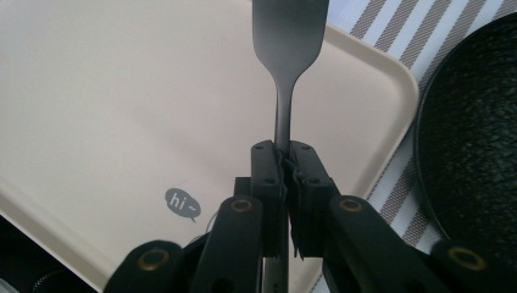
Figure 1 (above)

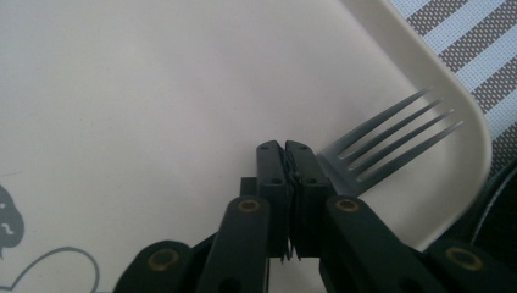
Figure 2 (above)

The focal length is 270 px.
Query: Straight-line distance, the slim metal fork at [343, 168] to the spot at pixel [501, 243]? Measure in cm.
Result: 5.3 centimeters
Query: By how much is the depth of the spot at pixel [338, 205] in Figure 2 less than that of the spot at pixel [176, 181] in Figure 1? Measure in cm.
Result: 14.6 centimeters
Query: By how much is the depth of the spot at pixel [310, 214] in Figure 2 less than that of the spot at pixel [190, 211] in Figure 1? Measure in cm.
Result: 13.6 centimeters
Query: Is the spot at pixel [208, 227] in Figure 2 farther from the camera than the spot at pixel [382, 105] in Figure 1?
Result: No
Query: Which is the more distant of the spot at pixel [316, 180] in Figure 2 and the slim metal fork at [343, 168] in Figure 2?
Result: The slim metal fork at [343, 168] in Figure 2
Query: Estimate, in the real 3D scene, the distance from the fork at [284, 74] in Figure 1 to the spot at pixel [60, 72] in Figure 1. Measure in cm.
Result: 24.0 centimeters
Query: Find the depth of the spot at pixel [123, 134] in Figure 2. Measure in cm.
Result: 11.3 centimeters
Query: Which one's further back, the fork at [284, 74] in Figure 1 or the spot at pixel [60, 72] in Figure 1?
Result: The spot at pixel [60, 72] in Figure 1
